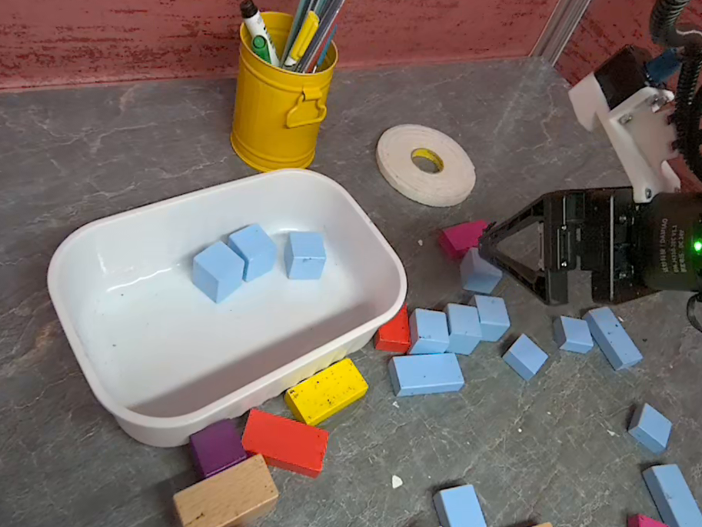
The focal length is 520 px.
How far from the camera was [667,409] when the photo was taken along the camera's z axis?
49.8cm

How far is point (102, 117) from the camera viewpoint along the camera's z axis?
533 mm

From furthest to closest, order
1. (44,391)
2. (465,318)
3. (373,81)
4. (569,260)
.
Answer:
(373,81) > (465,318) > (44,391) > (569,260)

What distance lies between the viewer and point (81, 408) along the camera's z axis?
36.1 cm

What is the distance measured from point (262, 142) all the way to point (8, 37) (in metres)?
0.26

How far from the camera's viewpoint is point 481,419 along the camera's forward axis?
0.44 metres

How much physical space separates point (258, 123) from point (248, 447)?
28.9 cm

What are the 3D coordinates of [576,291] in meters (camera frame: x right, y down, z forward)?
(0.143, 0.017, 0.327)

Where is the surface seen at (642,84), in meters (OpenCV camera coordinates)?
(0.177, -0.102, 0.315)

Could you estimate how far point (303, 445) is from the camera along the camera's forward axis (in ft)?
1.22

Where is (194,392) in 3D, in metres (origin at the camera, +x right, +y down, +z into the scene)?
(-0.117, 0.090, 0.385)

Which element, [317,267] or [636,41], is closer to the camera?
[317,267]

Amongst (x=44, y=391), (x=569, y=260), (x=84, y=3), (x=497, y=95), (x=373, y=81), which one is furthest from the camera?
(x=497, y=95)

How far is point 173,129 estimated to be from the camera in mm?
550

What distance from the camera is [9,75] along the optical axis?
0.54 meters

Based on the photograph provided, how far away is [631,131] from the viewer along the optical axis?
326 millimetres

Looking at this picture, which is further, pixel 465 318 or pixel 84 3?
pixel 84 3

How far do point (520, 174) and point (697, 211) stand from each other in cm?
38.6

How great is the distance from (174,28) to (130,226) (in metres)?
0.28

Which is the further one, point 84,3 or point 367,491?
point 84,3

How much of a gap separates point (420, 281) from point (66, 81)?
0.43 meters

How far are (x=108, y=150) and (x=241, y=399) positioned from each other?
1.004 ft

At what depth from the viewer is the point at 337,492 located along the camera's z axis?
371 millimetres
